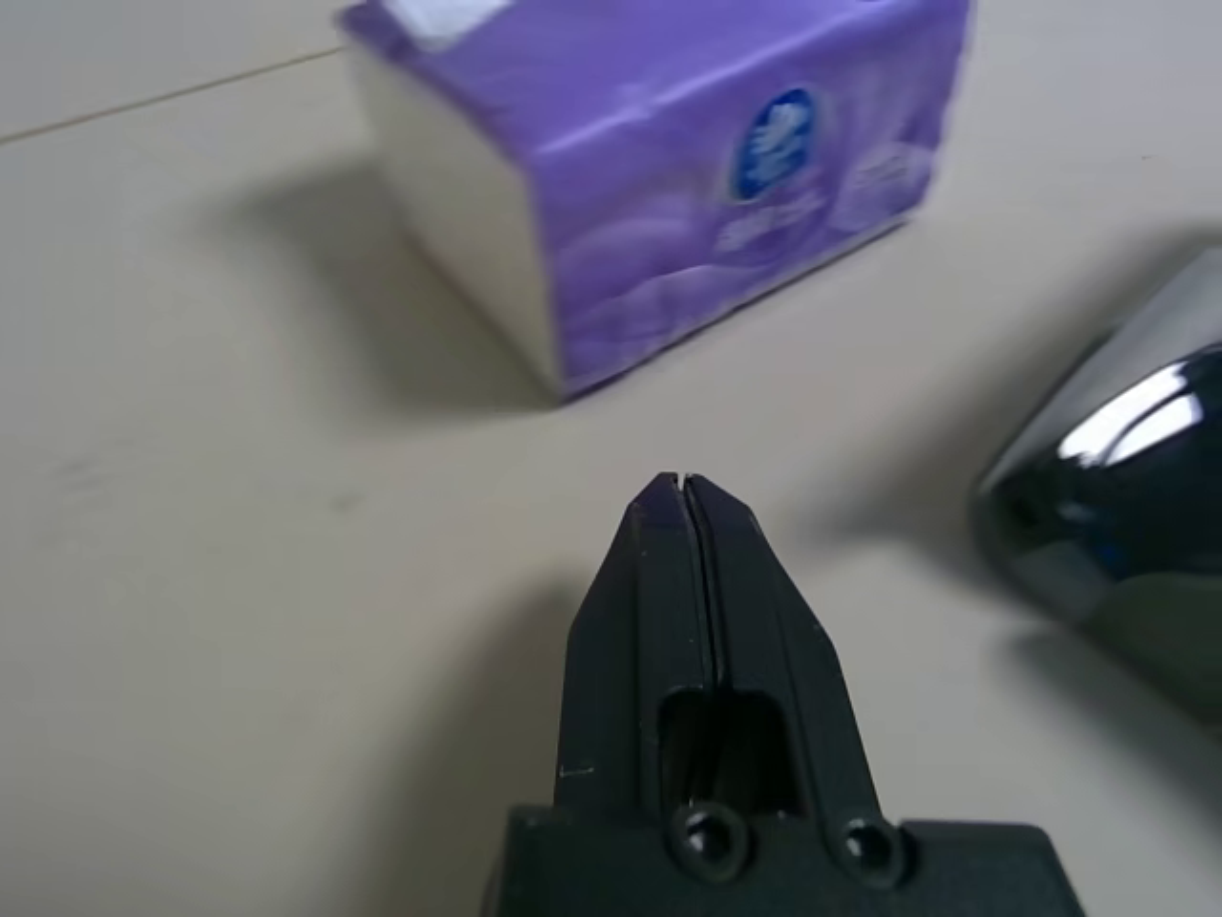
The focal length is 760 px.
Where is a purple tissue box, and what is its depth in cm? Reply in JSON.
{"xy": [617, 170], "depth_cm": 13.7}
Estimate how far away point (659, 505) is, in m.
0.109
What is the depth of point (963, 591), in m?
0.139
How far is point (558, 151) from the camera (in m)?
0.130
